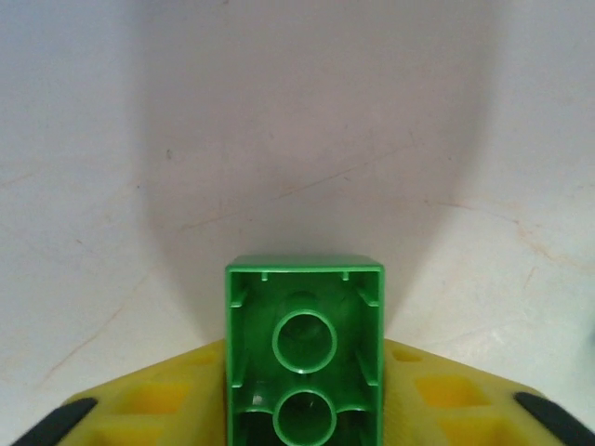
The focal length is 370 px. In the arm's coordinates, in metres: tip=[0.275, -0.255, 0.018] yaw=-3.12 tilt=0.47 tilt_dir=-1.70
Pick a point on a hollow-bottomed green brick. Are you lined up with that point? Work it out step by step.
Hollow-bottomed green brick: pixel (304, 353)
Where the gripper would land: (304, 358)
Error right in the image ≈ -0.001 m
Error up in the image ≈ 0.006 m
Image right, in the arm's axes = (cos(yaw), sin(yaw)) = (cos(-3.12), sin(-3.12)) = (-1.000, -0.022)
Image up, in the arm's axes = (-sin(yaw), cos(yaw)) = (0.022, -1.000)
Move = error right × image right + error up × image up = -0.001 × (-1.000, -0.022) + 0.006 × (0.022, -1.000) = (0.001, -0.006) m
Target = tip + move = (0.275, -0.255) + (0.001, -0.006) = (0.276, -0.261) m
Distance to move = √(0.001² + (-0.006)²) = 0.006 m
Lined up (within 0.02 m)? 0.006 < 0.02, so yes
